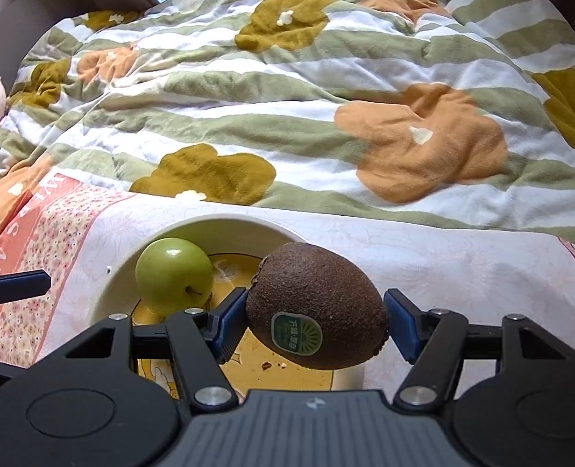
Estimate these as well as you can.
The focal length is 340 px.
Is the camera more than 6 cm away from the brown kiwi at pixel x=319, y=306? Yes
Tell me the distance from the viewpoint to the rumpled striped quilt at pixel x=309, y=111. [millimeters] 566
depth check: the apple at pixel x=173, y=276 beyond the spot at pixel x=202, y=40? No
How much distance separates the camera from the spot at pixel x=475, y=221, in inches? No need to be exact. 17
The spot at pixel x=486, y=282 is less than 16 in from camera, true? Yes
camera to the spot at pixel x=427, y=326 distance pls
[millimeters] 95
